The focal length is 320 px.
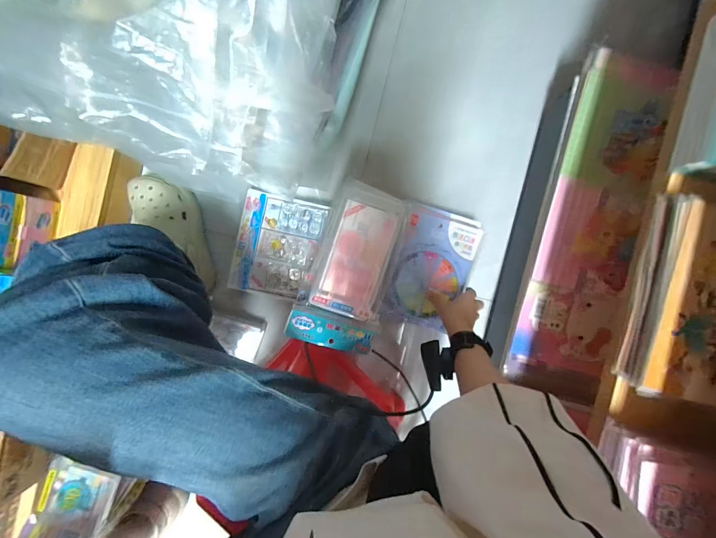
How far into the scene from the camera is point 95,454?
25.9 centimetres

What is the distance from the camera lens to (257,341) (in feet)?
2.27

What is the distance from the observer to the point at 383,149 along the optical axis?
706 mm

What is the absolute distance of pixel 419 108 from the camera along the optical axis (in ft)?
2.40

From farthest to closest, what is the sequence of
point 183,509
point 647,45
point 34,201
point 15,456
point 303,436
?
point 647,45 > point 183,509 > point 34,201 > point 15,456 > point 303,436

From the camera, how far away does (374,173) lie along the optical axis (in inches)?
27.59

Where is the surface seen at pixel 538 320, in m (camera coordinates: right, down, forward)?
(0.332, 0.095, 0.596)

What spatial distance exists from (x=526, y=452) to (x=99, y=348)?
0.34 m

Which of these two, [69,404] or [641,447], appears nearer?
[69,404]

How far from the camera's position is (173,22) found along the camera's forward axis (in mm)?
247

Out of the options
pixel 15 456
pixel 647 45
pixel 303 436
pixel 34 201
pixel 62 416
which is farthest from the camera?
pixel 647 45

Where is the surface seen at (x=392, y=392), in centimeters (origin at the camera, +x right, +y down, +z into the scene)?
(7.6, 27.4, 72.0)

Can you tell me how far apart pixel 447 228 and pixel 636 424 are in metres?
0.39

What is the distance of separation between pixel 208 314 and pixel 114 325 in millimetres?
157

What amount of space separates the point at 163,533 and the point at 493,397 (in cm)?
73.7

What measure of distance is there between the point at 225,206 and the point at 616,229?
75.1 centimetres

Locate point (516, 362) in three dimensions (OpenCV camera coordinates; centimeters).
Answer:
(29.0, 17.1, 59.3)

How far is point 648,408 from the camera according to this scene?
1.184 feet

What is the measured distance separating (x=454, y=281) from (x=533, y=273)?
0.14m

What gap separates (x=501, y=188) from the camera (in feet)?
2.40

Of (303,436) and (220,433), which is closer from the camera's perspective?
(220,433)

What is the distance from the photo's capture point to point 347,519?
0.24 m

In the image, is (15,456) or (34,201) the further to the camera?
(34,201)
